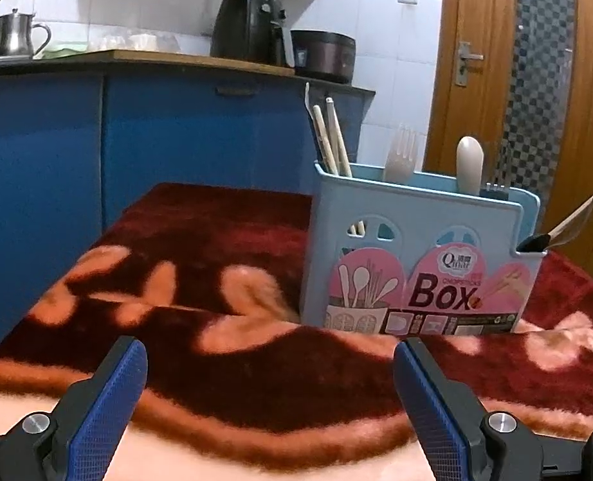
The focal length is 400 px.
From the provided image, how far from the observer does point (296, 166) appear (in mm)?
1255

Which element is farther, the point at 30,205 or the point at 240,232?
the point at 30,205

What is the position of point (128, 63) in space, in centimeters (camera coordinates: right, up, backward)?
(-28.7, 30.9, -59.6)

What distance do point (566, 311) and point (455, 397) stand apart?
364 millimetres

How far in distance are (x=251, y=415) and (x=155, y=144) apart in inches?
26.29

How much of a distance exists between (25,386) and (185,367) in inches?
3.75

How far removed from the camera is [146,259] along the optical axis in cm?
33.4

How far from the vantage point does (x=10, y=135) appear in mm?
465

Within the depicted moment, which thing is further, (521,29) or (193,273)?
(521,29)

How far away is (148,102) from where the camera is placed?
686mm

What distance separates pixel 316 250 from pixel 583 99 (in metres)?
1.525

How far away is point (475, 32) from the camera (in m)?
1.308

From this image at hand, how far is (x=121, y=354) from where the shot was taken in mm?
98

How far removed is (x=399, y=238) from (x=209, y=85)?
2.299 ft

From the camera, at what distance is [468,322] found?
0.282 m

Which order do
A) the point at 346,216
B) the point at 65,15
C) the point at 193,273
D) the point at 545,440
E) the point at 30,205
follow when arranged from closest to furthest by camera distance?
the point at 545,440 < the point at 346,216 < the point at 193,273 < the point at 30,205 < the point at 65,15

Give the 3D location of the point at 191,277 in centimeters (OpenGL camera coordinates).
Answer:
(-8.7, -3.1, -32.4)

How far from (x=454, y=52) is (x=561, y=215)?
777 millimetres

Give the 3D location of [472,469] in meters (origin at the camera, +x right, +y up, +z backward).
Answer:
(0.035, -0.044, -0.063)

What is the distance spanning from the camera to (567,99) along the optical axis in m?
1.208

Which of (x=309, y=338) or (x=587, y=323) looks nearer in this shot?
(x=309, y=338)

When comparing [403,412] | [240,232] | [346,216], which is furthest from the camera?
[240,232]

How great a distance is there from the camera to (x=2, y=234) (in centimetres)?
49.8
